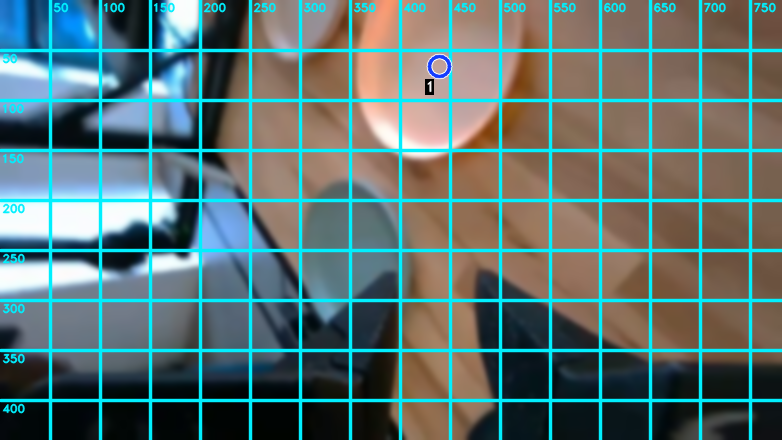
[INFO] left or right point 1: right
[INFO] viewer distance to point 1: 15 inches
